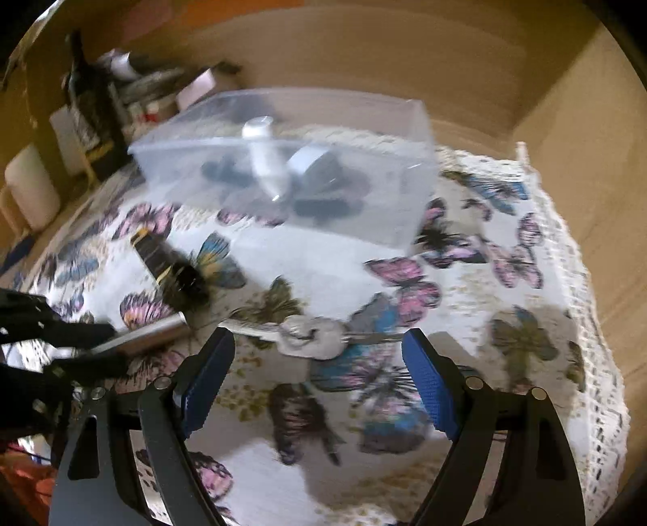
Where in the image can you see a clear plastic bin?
[291, 170]

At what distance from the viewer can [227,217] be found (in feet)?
0.653

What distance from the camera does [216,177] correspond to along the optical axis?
17.2 cm

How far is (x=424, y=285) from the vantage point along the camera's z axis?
6.21 inches

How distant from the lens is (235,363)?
126 mm

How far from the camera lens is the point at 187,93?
26.2cm

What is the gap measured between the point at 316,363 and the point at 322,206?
0.334ft

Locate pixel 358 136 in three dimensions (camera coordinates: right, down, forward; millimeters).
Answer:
(50, -163, 277)

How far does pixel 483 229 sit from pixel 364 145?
0.171 meters

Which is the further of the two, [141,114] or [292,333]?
[141,114]

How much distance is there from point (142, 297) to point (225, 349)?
4.10 inches

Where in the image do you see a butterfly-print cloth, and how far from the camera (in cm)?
[465, 304], 14.6 cm

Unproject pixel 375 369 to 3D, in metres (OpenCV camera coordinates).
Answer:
(0.031, 0.054, 0.124)

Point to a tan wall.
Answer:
(404,61)

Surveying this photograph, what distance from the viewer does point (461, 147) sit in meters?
0.306

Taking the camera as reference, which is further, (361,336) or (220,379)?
(361,336)

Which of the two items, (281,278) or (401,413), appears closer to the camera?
(401,413)

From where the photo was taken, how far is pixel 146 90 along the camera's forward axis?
22.2 cm

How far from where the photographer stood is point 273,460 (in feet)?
0.305

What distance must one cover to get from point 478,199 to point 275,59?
1.107ft
